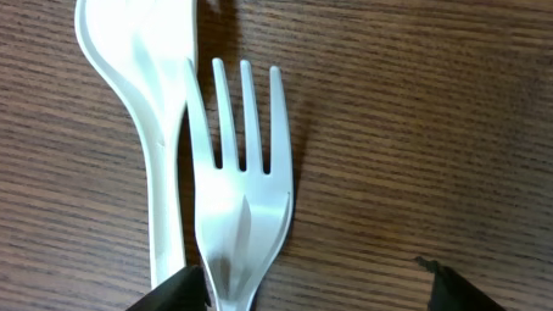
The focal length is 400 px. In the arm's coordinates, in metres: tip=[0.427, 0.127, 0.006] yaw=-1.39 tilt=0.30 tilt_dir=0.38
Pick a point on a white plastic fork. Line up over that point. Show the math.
White plastic fork: pixel (243, 196)
Where the gripper would land: (321, 254)
Error right in the image ≈ -0.021 m
Error up in the image ≈ 0.017 m
Image right, in the arm's axes = (cos(yaw), sin(yaw)) = (cos(-1.39), sin(-1.39)) = (0.180, -0.984)
Image up, in the arm's axes = (-sin(yaw), cos(yaw)) = (0.984, 0.180)
Move = error right × image right + error up × image up = -0.021 × (0.180, -0.984) + 0.017 × (0.984, 0.180) = (0.013, 0.024) m
New position = tip + move = (0.427, 0.127) + (0.013, 0.024) = (0.440, 0.151) m
Length of the move = √(0.013² + 0.024²) = 0.027 m
Lined up to begin with (within 0.02 m)? 0.027 ≥ 0.02, so no
